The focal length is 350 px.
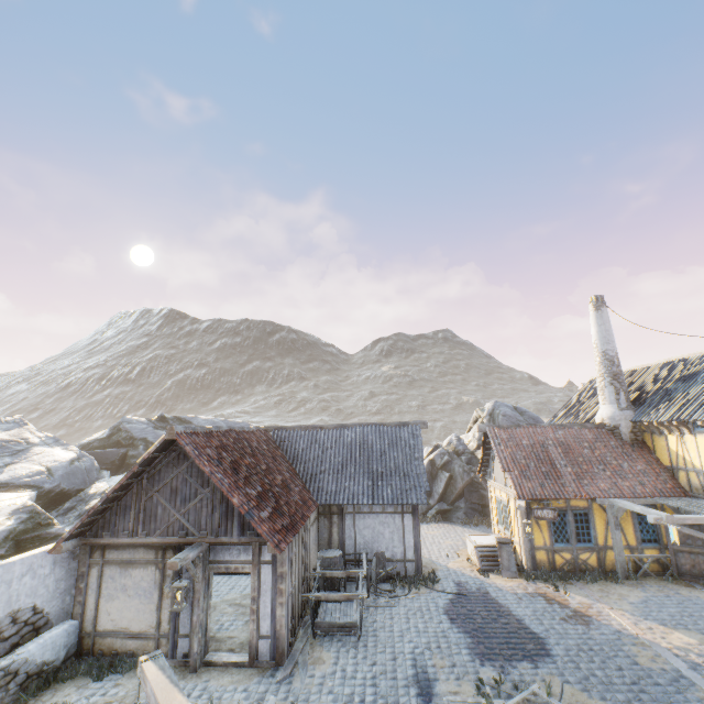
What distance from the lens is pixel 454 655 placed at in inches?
364

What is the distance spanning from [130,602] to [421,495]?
983 cm

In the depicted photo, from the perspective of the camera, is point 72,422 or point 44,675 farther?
point 72,422

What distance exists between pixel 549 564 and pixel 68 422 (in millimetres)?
98000

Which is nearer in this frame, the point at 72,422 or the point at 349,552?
the point at 349,552

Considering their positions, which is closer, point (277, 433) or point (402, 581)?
point (402, 581)

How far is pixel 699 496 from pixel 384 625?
41.8 ft

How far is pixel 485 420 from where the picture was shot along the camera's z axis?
24469mm

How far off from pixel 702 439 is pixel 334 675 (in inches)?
589

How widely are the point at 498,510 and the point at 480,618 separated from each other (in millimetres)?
6737

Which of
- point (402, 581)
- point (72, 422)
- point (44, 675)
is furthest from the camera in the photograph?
point (72, 422)

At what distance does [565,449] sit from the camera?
15906 millimetres

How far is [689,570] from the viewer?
43.1 ft

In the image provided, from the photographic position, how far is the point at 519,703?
745 cm

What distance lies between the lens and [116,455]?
25.6 m

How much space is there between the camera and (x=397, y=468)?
14.9 metres

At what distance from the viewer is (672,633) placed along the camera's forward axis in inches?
392

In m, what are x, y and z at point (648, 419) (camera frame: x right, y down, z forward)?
(12.55, 2.86, 14.91)

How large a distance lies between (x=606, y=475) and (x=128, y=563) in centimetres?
1760

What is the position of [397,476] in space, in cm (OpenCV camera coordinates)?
(189, 517, 1456)

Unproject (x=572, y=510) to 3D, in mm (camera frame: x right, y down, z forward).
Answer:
(8943, 6445, 14273)

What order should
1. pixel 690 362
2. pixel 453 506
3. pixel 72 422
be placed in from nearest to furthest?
pixel 690 362 → pixel 453 506 → pixel 72 422

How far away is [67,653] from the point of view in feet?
30.0
